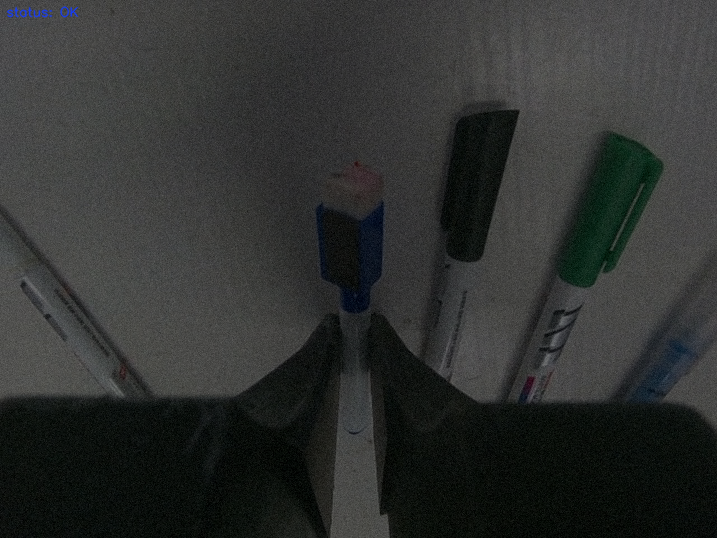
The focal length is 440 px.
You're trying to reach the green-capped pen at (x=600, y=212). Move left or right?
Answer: Right, I think.
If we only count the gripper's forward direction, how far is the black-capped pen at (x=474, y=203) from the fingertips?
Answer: Looks like 0.008 meters.
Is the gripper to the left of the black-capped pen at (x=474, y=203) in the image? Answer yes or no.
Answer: Yes
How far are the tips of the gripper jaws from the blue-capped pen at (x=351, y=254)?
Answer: roughly 0.044 meters
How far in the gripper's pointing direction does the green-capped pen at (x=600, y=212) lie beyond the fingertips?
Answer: Roughly 0.005 meters ahead of the tips.
